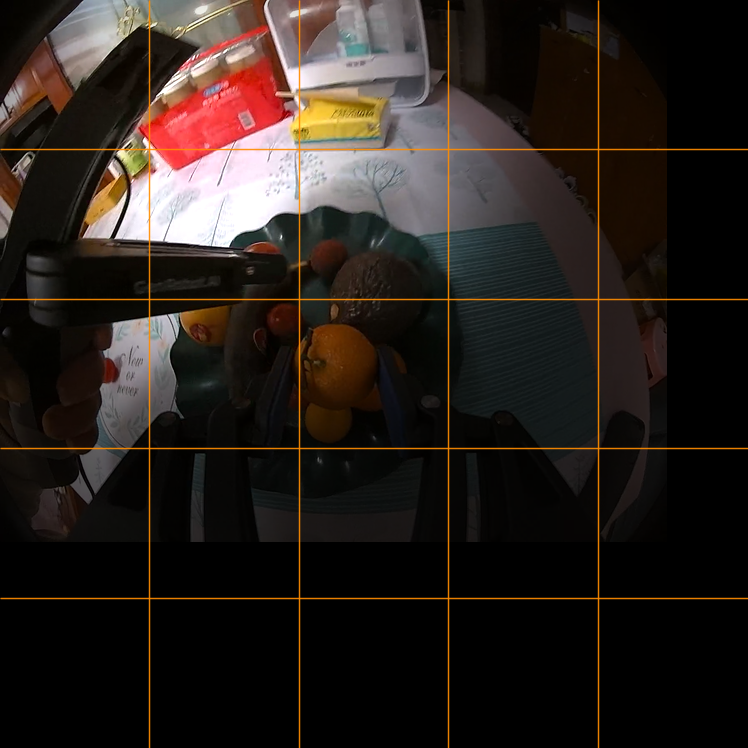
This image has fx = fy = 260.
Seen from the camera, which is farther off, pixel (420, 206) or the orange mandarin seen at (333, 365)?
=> pixel (420, 206)
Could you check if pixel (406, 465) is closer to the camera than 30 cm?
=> yes
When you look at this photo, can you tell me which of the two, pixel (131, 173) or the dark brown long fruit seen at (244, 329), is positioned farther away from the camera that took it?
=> pixel (131, 173)
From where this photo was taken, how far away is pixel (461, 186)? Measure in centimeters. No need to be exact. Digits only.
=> 25
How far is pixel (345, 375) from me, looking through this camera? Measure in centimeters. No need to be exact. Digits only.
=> 10
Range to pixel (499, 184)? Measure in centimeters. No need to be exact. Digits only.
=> 24
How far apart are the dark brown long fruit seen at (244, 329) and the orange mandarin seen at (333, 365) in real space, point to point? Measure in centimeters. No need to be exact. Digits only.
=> 10
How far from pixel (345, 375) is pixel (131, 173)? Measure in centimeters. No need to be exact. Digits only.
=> 78
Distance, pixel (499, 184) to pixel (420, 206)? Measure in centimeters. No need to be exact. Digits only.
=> 11
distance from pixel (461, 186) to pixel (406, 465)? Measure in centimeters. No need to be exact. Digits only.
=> 28
